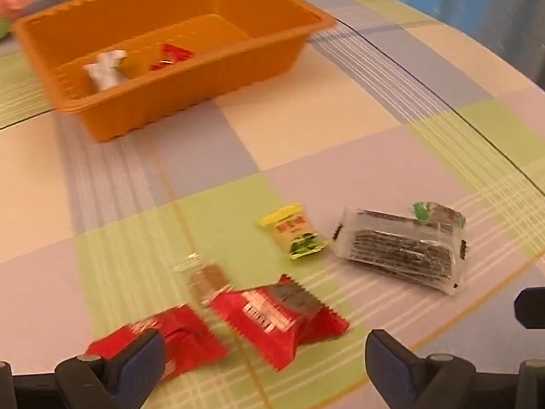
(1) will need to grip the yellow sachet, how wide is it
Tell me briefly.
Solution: Something like 2.6 cm.
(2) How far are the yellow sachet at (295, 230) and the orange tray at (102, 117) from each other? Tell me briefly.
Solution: About 17.7 cm apart.
